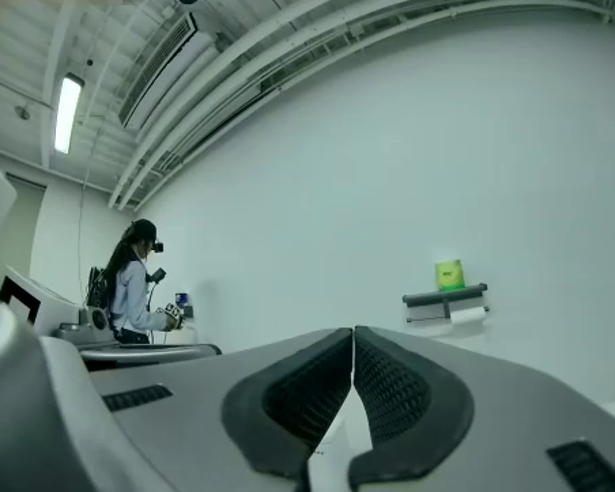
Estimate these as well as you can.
1. How do pixel column 461, row 75 and pixel column 506, row 204 compare, which is closer to the camera?
pixel column 506, row 204
2. How do pixel column 193, row 166 and pixel column 339, row 158 compare, which is closer to the camera?
pixel column 339, row 158
3. Measured from the camera, is pixel column 245, row 337 farther than pixel column 234, row 113?
nope
4. Pixel column 257, row 80 is how far from the camera?
1.32 meters
5. how far between pixel column 234, row 113 and pixel column 506, row 204
2.03 meters
6. How far does pixel column 461, row 75 sit from pixel column 193, row 166?
2.44 meters
7. If you stretched a string from pixel column 339, row 158 straight to pixel column 257, row 80, how long would it be?
1.02 meters
